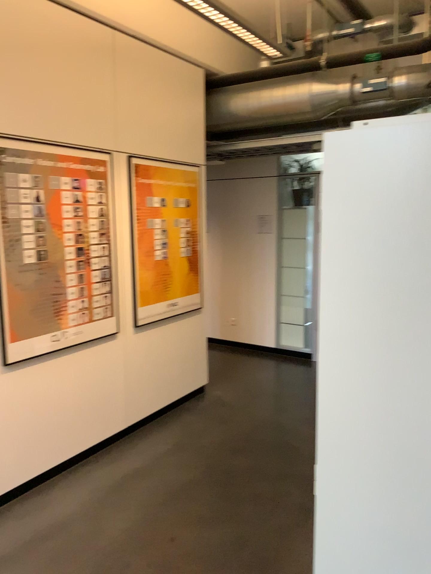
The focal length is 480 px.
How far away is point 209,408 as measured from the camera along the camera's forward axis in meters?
4.23

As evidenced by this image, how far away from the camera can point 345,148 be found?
3.84ft

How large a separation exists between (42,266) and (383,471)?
233 centimetres

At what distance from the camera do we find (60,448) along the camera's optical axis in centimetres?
316

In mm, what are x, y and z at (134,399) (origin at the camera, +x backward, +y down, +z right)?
(-3766, 933, -629)

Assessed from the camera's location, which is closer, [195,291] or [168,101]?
[168,101]

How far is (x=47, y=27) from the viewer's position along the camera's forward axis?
9.39 ft

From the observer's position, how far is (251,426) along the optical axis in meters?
3.86

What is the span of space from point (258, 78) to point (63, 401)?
10.4 feet

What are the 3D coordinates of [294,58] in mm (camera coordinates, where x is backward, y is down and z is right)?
(-4152, -1932, 690)

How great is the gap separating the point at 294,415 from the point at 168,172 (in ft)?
7.52

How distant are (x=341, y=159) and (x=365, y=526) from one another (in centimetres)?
95

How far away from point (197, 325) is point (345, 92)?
2379 millimetres

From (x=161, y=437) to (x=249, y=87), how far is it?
3068mm

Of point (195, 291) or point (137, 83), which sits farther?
point (195, 291)

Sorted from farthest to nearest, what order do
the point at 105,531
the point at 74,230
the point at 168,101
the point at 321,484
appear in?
the point at 168,101 > the point at 74,230 > the point at 105,531 > the point at 321,484

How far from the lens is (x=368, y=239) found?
116cm

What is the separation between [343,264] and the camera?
120 cm

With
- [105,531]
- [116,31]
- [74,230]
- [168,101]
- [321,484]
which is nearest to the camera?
[321,484]

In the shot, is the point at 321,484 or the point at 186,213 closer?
the point at 321,484

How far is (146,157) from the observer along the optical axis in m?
3.68

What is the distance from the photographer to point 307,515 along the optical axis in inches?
106

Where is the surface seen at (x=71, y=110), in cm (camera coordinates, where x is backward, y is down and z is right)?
(-305, -109, -91)
